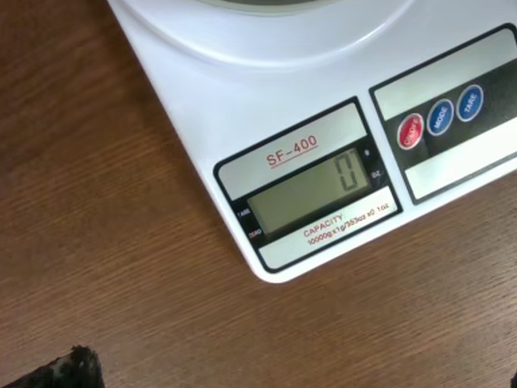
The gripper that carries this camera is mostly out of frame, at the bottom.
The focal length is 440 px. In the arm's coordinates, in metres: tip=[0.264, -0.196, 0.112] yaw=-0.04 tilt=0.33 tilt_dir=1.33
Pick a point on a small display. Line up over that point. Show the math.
Small display: pixel (333, 179)
Going straight down, the gripper lands at: (296, 270)
Gap right in the image: about 0.015 m
Gap up in the image: about 0.042 m
Image right, in the arm's axes = (cos(yaw), sin(yaw)) = (cos(-0.04), sin(-0.04)) = (0.999, -0.040)
Image up, in the arm's axes = (-sin(yaw), cos(yaw)) = (0.040, 0.999)
Move = gap right * image right + gap up * image up = 0.015 * (0.999, -0.040) + 0.042 * (0.040, 0.999) = (0.017, 0.041) m
Target = tip + move = (0.264, -0.196) + (0.017, 0.041) = (0.281, -0.155) m
Distance to move = sqrt(0.017^2 + 0.041^2) = 0.044 m
Lined up already (within 0.02 m)? 0.044 >= 0.02, so no
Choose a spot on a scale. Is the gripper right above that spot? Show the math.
Scale: pixel (350, 96)
Going straight down, the gripper lands at: (296, 270)
Gap right in the image: about 0.022 m
Gap up in the image: about 0.076 m
Image right, in the arm's axes = (cos(yaw), sin(yaw)) = (cos(-0.04), sin(-0.04)) = (0.999, -0.040)
Image up, in the arm's axes = (-sin(yaw), cos(yaw)) = (0.040, 0.999)
Move = gap right * image right + gap up * image up = 0.022 * (0.999, -0.040) + 0.076 * (0.040, 0.999) = (0.025, 0.075) m
Target = tip + move = (0.264, -0.196) + (0.025, 0.075) = (0.289, -0.121) m
Distance to move = sqrt(0.025^2 + 0.075^2) = 0.079 m
Lined up (within 0.02 m)? 0.079 >= 0.02, so no
